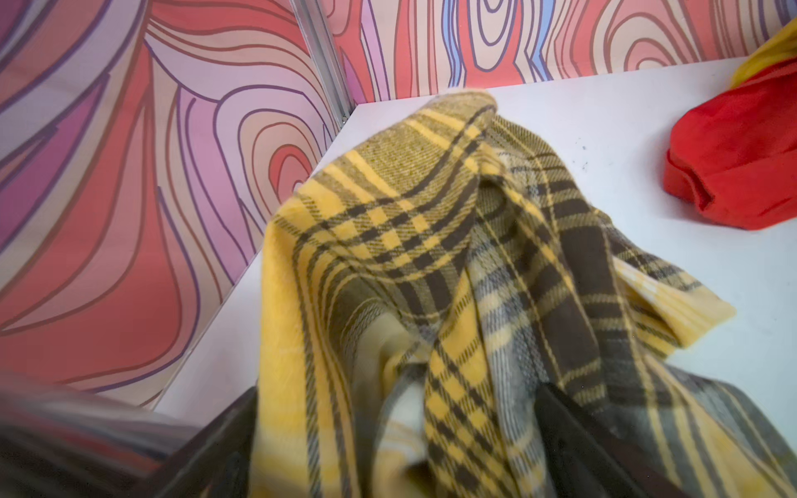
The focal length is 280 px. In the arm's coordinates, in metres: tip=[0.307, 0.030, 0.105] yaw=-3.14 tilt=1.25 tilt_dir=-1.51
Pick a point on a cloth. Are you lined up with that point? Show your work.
Cloth: at (729, 140)
Where the gripper would land, going straight down: (430, 461)
Offset right in the image ≈ 0.278 m
Offset up in the image ≈ 0.194 m
Image right, in the arm's axes = (cos(yaw), sin(yaw)) = (cos(-3.14), sin(-3.14)) = (-1.000, -0.002)
Image up, in the arm's axes = (-sin(yaw), cos(yaw)) = (0.002, -1.000)
Move = offset right × image right + offset up × image up = 0.278 × (-1.000, -0.002) + 0.194 × (0.002, -1.000) = (-0.278, -0.195) m
New position = tip + move = (0.307, 0.030) + (-0.278, -0.195) = (0.029, -0.165) m
Distance to move = √((-0.278)² + (-0.195)²) = 0.340 m
Lined up (within 0.02 m)? 0.340 ≥ 0.02, so no
